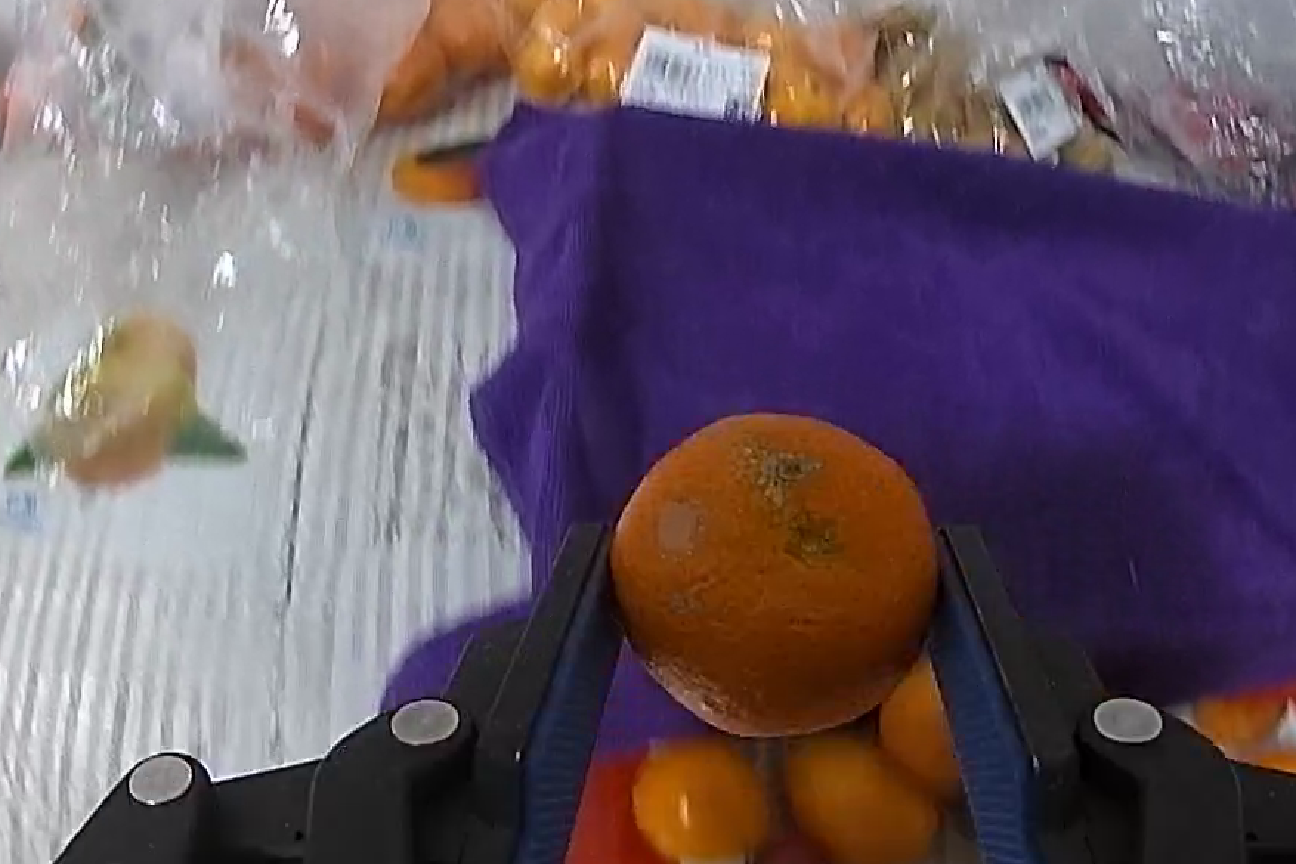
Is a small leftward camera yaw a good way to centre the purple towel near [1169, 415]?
no
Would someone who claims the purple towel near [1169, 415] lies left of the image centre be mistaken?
yes
